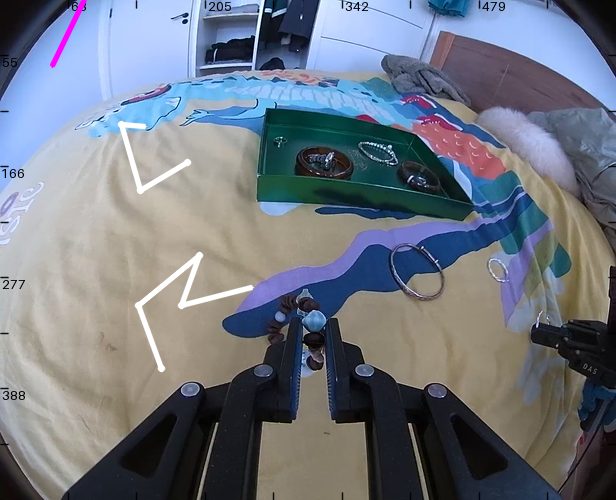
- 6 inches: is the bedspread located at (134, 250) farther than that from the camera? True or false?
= true
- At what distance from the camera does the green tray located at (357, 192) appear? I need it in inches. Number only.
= 10
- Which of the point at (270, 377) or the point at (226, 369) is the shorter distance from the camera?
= point at (270, 377)
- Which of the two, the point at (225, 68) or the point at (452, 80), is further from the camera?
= point at (225, 68)
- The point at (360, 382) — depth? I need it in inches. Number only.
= 3
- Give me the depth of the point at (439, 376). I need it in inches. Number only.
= 6
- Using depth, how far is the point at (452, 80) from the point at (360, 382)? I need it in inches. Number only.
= 41
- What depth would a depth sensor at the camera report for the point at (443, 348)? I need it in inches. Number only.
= 7
